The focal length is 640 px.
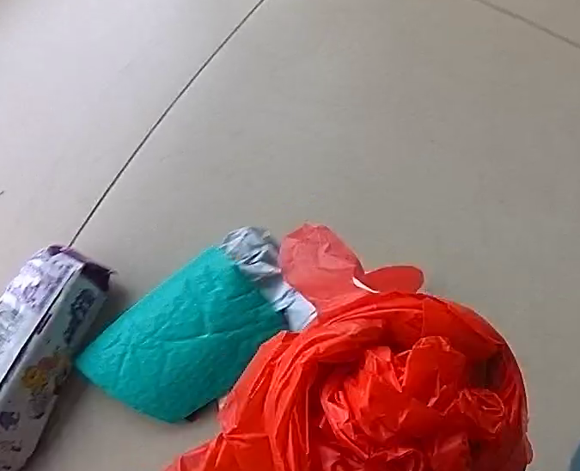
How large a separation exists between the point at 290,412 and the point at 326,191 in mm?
373

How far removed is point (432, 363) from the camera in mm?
118

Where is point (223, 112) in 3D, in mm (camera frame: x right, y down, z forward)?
(-56, -102, 524)

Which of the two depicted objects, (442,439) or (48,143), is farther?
(48,143)

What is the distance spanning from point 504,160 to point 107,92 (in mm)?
342

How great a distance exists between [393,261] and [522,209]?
0.117m

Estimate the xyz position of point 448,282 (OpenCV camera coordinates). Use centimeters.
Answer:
(11.4, 3.3, 45.2)

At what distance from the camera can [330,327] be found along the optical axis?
0.131m

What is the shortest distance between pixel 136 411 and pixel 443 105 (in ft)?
1.135

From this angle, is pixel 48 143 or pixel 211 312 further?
pixel 48 143

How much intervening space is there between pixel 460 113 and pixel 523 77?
83 mm

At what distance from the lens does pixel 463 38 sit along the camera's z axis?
0.571 meters

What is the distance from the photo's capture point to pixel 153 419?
402 millimetres

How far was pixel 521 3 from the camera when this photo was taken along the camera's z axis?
0.601 meters

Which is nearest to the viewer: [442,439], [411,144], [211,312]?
[442,439]

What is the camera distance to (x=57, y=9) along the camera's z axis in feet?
1.943

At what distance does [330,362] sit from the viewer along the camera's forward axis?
0.418ft

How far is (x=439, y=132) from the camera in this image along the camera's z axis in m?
0.516

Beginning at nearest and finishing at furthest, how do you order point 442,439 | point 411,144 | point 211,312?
1. point 442,439
2. point 211,312
3. point 411,144

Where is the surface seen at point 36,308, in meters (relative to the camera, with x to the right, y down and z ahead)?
(-0.166, 0.042, 0.393)

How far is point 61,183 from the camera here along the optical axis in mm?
494

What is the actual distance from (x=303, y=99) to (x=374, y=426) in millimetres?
441

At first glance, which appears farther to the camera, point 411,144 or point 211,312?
point 411,144
